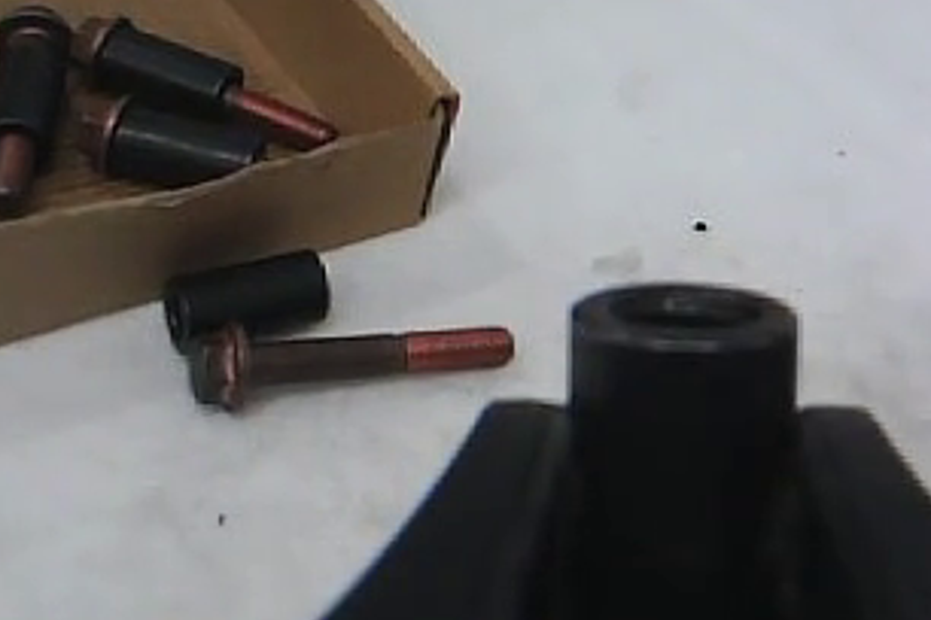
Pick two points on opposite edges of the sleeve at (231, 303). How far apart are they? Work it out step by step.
Real span ≈ 3.6 cm
Opposite edges: (165, 318), (326, 284)
Apparent span = sqrt((326 - 165)^2 + (318 - 284)^2) = 165 px
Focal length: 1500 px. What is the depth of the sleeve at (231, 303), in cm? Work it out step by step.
Distance = focal length * real span / apparent span = 1500 * 3.6 / 165 = 32.7 cm
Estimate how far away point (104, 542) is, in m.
0.302
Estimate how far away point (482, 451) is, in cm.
10.6
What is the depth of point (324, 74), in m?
0.421
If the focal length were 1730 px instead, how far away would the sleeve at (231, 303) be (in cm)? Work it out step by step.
Distance = focal length * real span / apparent span = 1730 * 3.6 / 165 = 37.7 cm
